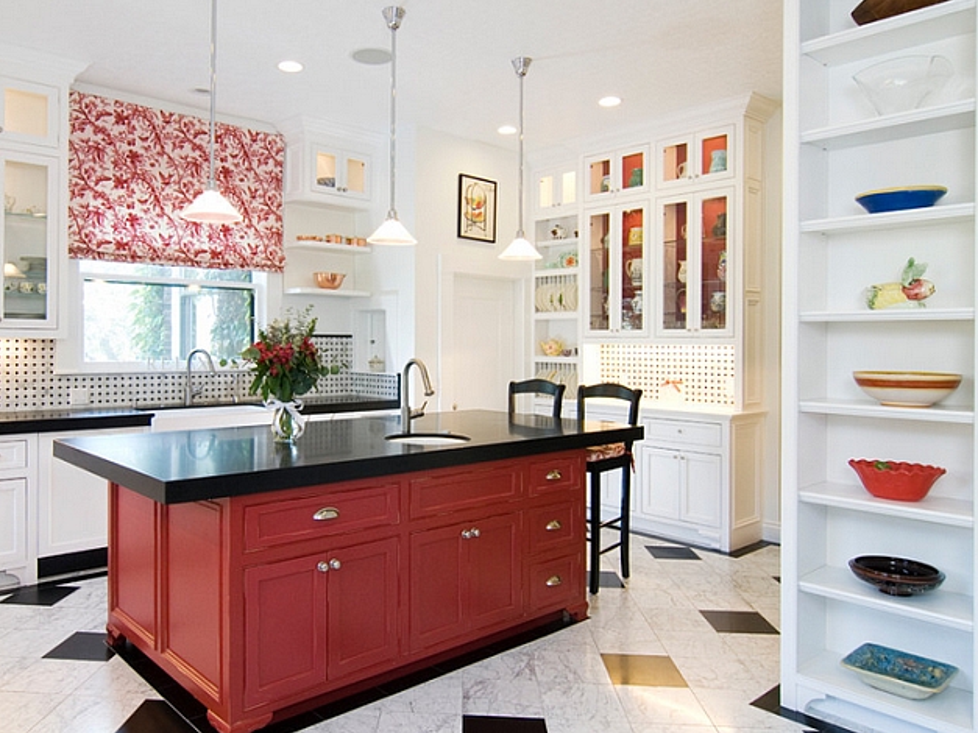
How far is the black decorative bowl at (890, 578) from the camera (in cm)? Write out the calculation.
Opposite edges: (849, 567), (944, 580)
Actual size ≈ 32.0 cm
Apparent size = √((944 - 849)² + (580 - 567)²) = 96 px
Focal length ≈ 730 px
Depth = focal length · actual size / apparent size = 730 · 32.0 / 96 = 243.3 cm
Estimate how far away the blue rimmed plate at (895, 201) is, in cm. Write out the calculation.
Opposite edges: (857, 203), (947, 193)
Actual size ≈ 29.8 cm
Apparent size = √((947 - 857)² + (203 - 193)²) = 91 px
Depth = focal length · actual size / apparent size = 730 · 29.8 / 91 = 239.1 cm
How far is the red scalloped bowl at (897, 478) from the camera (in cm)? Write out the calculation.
Opposite edges: (848, 463), (945, 474)
Actual size ≈ 32.3 cm
Apparent size = √((945 - 848)² + (474 - 463)²) = 98 px
Depth = focal length · actual size / apparent size = 730 · 32.3 / 98 = 240.6 cm
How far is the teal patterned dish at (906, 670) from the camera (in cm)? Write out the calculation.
Opposite edges: (843, 658), (948, 686)
Actual size ≈ 36.6 cm
Apparent size = √((948 - 843)² + (686 - 658)²) = 109 px
Depth = focal length · actual size / apparent size = 730 · 36.6 / 109 = 245.1 cm
